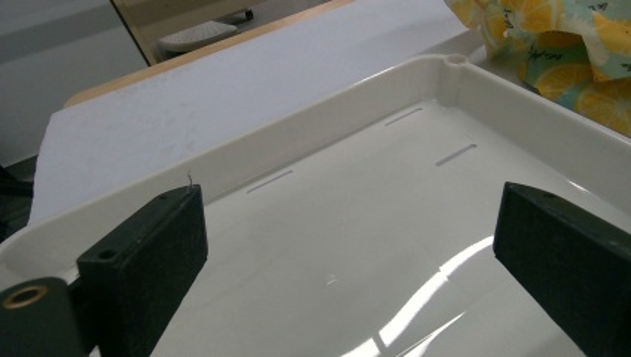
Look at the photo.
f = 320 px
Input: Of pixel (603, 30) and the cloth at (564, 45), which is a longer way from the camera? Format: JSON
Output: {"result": "cloth at (564, 45)"}
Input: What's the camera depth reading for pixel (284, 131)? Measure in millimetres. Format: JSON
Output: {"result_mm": 224}
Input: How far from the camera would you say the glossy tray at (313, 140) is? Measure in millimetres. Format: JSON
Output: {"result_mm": 238}
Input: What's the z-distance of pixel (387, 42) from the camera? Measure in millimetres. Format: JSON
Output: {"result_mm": 343}
